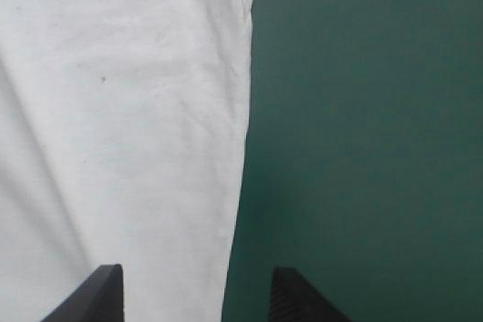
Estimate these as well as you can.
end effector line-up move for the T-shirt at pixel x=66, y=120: 7.5 centimetres left; 1.3 centimetres up
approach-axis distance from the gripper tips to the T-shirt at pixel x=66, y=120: 15.7 centimetres
